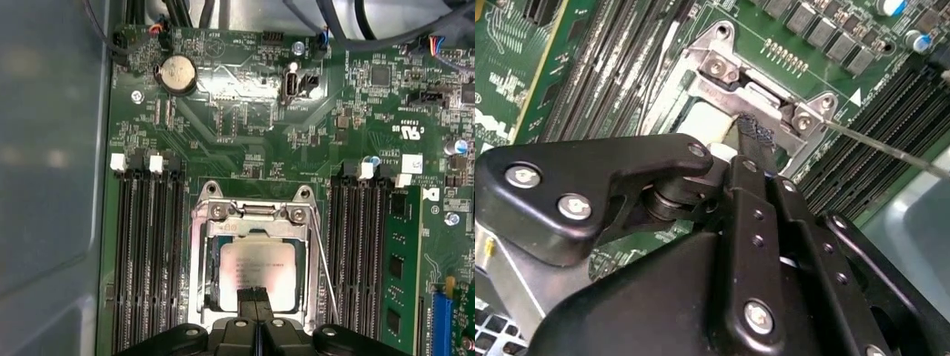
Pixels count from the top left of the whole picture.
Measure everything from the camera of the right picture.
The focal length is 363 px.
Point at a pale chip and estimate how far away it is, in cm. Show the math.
Pixel: (697, 120)
Edge pixels: (687, 115), (724, 137)
Span in the image = sqrt((724 - 687)^2 + (137 - 115)^2) = 43 px
True span ≈ 1.9 cm
Depth = focal length * true span / span in the image = 363 * 1.9 / 43 = 16.0 cm
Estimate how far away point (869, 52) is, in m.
0.145
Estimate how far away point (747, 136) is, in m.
0.148
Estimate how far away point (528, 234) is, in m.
0.065
